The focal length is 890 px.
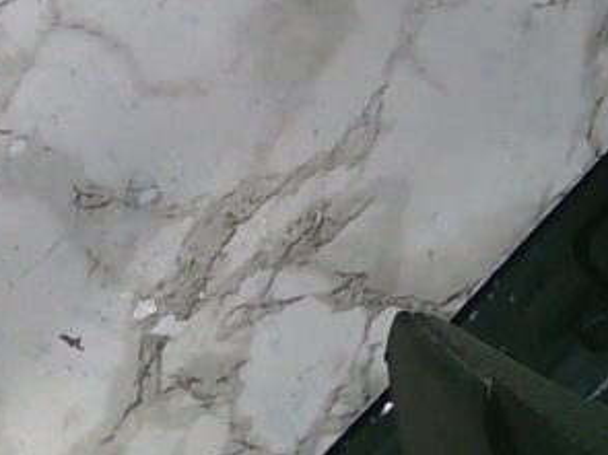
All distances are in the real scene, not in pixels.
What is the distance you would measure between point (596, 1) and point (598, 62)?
0.080ft

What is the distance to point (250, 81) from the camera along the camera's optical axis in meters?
0.31

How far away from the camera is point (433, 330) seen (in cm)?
13.8

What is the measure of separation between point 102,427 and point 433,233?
140 millimetres

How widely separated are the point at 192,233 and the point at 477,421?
0.645ft

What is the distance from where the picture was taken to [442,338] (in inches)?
5.21

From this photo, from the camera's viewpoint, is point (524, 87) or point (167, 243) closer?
point (167, 243)

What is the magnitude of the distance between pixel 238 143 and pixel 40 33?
0.08 metres

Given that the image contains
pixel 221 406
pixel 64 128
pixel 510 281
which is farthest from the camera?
pixel 510 281

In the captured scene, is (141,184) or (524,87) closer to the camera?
(141,184)

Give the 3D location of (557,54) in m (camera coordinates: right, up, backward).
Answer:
(0.096, 0.067, -0.362)

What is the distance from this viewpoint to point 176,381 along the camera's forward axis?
0.980 feet

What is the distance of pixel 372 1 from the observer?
328mm

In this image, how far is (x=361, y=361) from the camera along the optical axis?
327 millimetres

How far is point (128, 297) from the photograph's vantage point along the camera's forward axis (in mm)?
292

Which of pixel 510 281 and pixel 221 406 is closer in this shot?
pixel 221 406

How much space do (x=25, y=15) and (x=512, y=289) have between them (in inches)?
8.08

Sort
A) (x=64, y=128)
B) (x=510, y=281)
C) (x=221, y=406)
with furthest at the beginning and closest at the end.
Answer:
(x=510, y=281)
(x=221, y=406)
(x=64, y=128)

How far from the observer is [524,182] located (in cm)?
35.6

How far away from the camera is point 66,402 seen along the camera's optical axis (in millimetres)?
283

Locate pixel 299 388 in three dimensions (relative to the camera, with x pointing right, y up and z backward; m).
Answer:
(-0.003, -0.056, -0.317)

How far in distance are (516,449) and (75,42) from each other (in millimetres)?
222

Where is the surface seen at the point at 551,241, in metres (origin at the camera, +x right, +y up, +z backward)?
(0.093, -0.006, -0.361)
